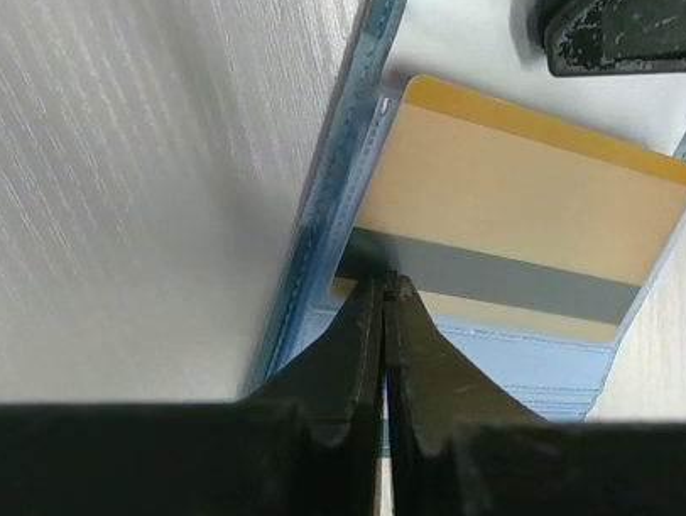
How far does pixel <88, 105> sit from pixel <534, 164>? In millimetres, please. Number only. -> 94
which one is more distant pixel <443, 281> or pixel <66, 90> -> pixel <443, 281>
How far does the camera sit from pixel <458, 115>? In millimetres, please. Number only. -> 138
